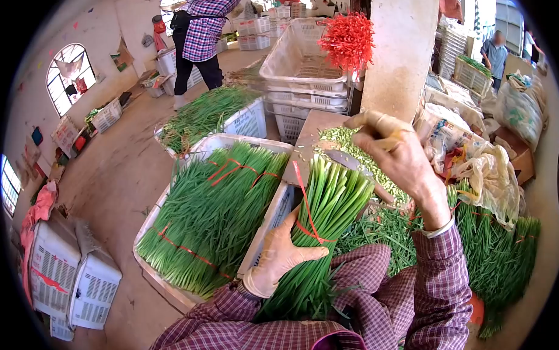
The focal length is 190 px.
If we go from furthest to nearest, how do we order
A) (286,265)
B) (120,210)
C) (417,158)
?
1. (120,210)
2. (286,265)
3. (417,158)

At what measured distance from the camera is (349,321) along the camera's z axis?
33.7 cm

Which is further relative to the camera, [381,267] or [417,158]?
[381,267]

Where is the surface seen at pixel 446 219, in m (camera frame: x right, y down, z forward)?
(0.199, 0.052, 0.151)

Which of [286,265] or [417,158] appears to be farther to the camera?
[286,265]

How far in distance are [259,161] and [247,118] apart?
445 millimetres

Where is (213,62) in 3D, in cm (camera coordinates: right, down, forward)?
(-51.4, -85.8, 118.3)

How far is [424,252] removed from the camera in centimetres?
19.0

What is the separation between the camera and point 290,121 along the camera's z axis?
112.8 centimetres

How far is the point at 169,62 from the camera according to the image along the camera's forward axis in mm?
1921

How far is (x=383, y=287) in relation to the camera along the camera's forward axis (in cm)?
44.5

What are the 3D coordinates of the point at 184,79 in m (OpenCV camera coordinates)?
(-0.851, -0.854, 1.359)

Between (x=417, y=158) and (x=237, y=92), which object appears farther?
(x=237, y=92)

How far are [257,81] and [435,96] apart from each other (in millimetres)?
1537

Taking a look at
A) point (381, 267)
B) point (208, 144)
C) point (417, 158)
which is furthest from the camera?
point (208, 144)

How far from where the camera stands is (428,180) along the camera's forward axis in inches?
6.33

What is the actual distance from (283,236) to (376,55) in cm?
74.8

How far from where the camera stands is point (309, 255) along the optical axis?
0.285 metres

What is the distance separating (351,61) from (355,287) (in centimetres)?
73.4

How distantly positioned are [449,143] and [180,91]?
2281 millimetres

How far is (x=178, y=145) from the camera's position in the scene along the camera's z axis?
35.12 inches

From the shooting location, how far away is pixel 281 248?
0.958 feet

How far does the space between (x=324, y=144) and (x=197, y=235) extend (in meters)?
0.546
